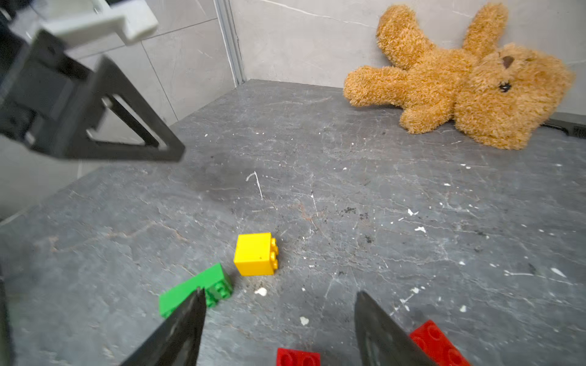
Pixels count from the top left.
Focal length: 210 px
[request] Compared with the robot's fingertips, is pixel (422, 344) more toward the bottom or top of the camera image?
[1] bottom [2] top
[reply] [1] bottom
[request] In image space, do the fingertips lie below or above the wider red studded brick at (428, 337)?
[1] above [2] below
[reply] [1] above
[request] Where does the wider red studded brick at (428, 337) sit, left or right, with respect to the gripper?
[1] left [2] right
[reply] [2] right
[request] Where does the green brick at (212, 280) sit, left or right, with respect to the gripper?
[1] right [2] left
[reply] [2] left
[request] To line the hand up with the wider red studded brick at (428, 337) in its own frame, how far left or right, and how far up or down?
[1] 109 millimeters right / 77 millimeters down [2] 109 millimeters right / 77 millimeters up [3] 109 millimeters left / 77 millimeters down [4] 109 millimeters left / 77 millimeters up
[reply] [1] 109 millimeters right / 77 millimeters down
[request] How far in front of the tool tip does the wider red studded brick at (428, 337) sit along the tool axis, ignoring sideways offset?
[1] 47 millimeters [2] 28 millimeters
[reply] [2] 28 millimeters
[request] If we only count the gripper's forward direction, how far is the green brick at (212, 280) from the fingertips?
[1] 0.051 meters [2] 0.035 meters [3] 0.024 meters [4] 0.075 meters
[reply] [4] 0.075 meters
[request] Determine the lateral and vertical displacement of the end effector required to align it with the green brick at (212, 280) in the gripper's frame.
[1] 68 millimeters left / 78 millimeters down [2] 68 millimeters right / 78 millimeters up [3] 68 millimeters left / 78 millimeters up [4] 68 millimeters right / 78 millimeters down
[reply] [1] 68 millimeters left / 78 millimeters down
